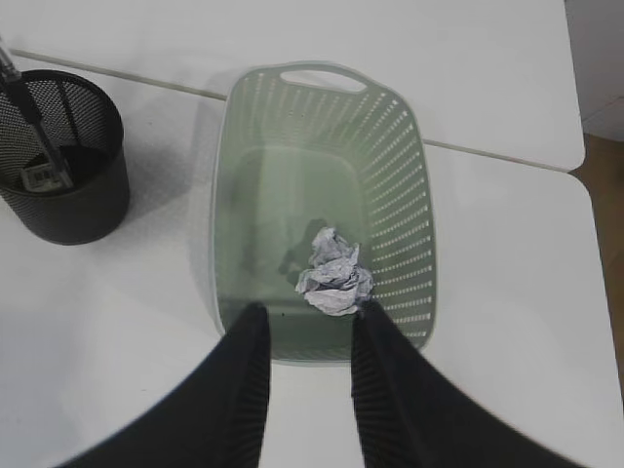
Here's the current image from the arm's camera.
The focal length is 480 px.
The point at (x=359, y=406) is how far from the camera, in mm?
109
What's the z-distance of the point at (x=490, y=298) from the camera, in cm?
44.5
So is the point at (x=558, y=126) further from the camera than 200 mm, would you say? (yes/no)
yes
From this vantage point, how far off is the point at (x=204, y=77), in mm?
437
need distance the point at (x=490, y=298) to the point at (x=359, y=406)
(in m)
0.371
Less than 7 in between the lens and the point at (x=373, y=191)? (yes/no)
no
